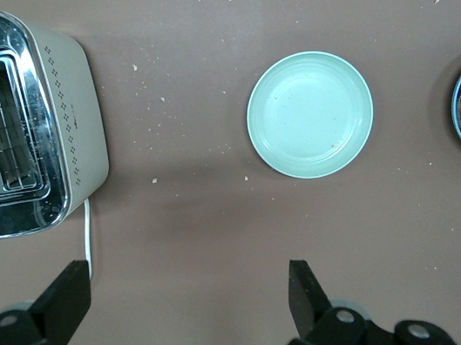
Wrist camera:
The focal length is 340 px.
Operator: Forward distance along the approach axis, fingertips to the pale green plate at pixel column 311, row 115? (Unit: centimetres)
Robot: 38.8
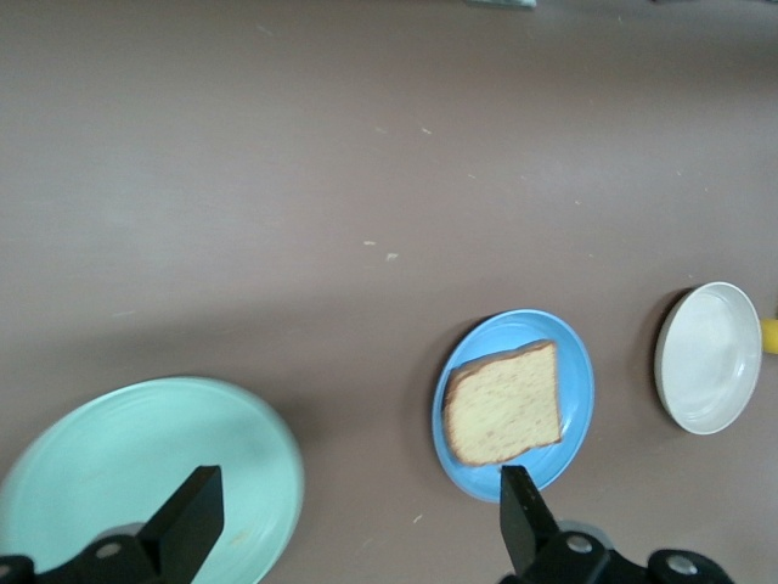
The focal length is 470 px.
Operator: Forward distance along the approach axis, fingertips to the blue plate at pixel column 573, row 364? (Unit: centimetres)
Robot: 33.9
